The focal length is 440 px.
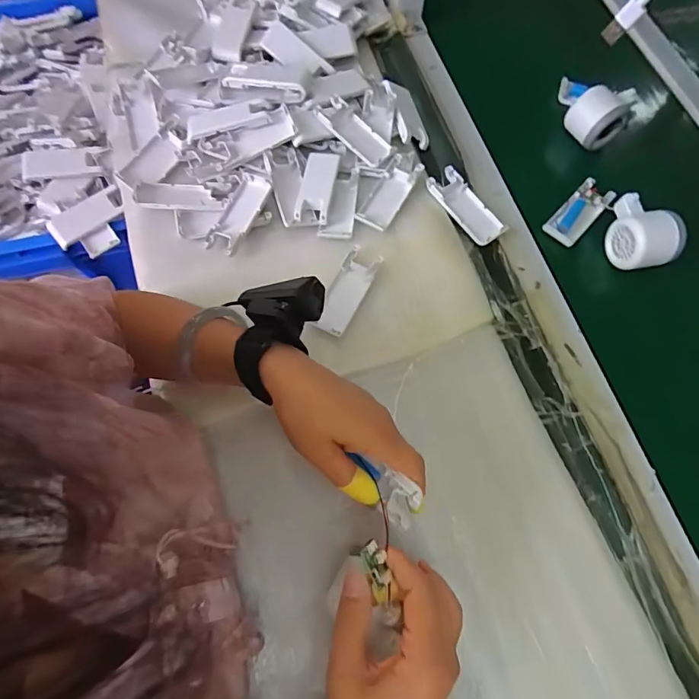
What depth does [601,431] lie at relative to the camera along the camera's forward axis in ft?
1.392

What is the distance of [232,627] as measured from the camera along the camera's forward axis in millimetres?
314

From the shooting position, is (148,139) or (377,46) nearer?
(148,139)

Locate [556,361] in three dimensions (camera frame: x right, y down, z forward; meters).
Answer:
(0.215, 0.012, 0.452)

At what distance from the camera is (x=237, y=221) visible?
484 millimetres

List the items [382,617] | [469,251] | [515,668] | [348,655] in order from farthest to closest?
[469,251], [515,668], [382,617], [348,655]

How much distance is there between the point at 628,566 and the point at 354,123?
54.0 cm

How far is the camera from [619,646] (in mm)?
346

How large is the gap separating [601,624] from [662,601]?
0.063 meters

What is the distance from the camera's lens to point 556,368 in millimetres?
449

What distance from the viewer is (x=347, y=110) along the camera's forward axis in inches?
20.65

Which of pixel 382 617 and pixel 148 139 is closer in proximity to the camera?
pixel 382 617

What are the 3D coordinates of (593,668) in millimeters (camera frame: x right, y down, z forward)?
(191, 249, 340)

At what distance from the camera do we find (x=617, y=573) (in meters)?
0.375

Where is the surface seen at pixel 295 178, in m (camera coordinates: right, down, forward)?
(-0.064, -0.200, 0.509)

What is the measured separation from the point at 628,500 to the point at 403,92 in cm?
52.9

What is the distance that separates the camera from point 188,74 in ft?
1.781

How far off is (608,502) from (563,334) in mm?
169

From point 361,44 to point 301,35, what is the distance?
4.14 inches

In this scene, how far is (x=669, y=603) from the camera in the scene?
1.224ft

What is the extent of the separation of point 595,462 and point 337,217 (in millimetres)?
365

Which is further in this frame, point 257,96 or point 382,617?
point 257,96

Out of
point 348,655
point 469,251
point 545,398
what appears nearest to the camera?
point 348,655
